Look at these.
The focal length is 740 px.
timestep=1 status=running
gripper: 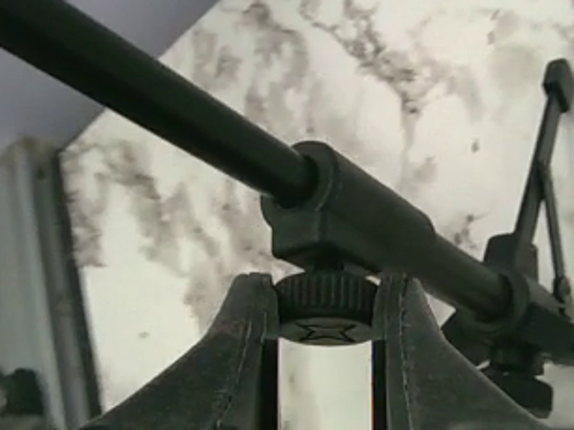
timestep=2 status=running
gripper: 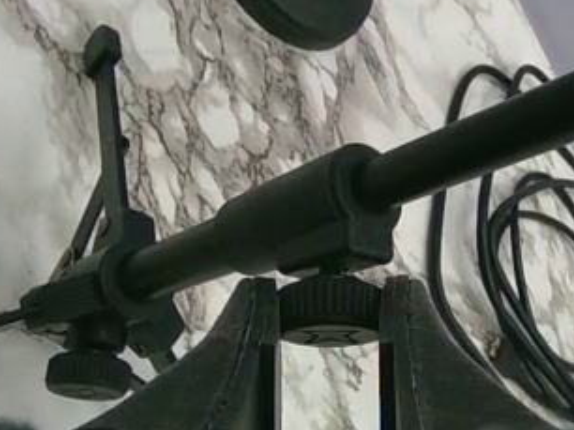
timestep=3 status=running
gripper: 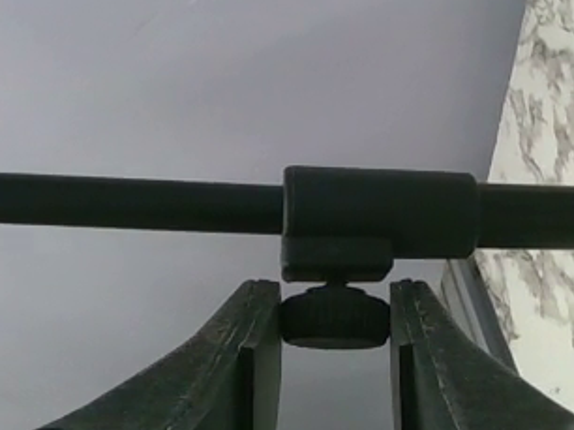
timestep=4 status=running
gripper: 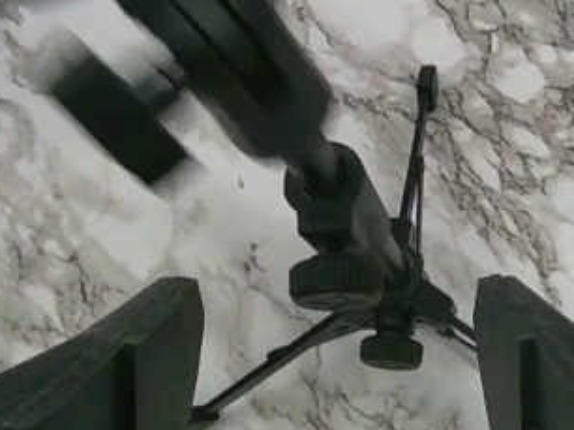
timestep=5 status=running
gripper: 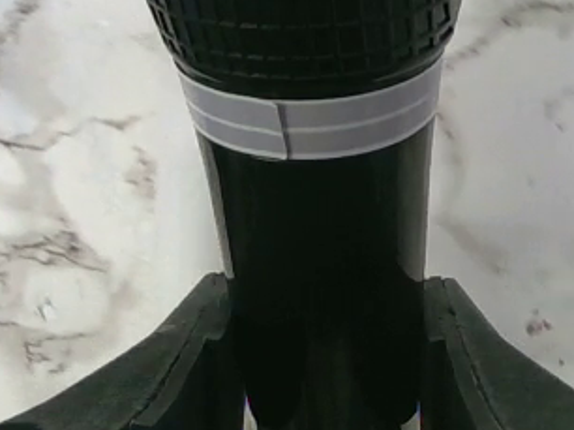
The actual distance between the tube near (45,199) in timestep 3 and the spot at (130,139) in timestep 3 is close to 16.6 in.
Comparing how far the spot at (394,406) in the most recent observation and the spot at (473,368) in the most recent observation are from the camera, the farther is the spot at (394,406) in the most recent observation.
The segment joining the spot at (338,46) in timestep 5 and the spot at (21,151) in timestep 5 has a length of 7.7 in.
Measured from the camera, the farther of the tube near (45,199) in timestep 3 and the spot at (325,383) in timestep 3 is the spot at (325,383) in timestep 3.
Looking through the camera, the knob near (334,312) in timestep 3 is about 5.4 in away.
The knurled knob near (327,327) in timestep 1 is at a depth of 5.3 in.
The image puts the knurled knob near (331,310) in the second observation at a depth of 5.2 in.
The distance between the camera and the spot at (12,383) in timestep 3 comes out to 27.2 in.
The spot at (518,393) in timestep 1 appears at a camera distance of 7.5 in.
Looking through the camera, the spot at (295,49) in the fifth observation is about 3.3 in away.
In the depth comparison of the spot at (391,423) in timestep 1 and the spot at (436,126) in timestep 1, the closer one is the spot at (391,423) in timestep 1.
